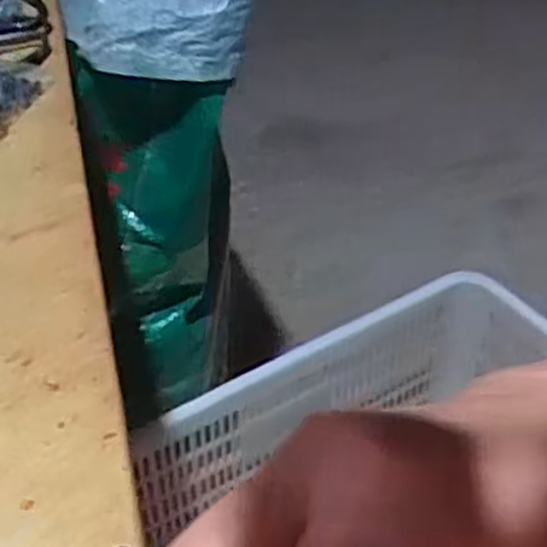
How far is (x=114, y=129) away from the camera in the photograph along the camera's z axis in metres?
0.767

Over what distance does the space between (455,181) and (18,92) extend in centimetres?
120.7

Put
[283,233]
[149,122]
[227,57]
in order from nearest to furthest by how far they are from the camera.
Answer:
[227,57] → [149,122] → [283,233]

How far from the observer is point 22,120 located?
563 mm

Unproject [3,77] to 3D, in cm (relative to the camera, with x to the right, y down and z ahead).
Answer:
(-19.1, -13.8, 55.9)

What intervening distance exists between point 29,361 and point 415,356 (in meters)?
0.734

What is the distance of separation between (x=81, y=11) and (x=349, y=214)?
38.63 inches

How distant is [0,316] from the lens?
1.390 ft

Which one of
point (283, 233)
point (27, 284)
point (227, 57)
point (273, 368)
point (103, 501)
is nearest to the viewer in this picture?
point (103, 501)

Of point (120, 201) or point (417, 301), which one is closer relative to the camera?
point (120, 201)

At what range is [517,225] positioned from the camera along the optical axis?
5.655 feet

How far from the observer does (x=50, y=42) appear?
64.2 centimetres

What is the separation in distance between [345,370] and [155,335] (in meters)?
0.262

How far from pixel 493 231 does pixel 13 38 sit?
1247 millimetres

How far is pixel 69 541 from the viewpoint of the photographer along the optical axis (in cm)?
33.1

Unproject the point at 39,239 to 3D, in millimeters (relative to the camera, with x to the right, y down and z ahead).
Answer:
(-138, -20, 469)

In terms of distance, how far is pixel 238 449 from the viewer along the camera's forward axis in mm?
986

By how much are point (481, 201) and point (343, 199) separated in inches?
11.26

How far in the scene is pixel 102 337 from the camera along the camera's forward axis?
40.9cm

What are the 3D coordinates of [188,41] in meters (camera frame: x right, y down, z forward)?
(-0.070, -0.191, 0.666)

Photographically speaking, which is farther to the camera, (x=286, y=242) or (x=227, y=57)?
(x=286, y=242)

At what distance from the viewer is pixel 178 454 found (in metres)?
0.913

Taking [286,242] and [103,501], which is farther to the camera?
[286,242]
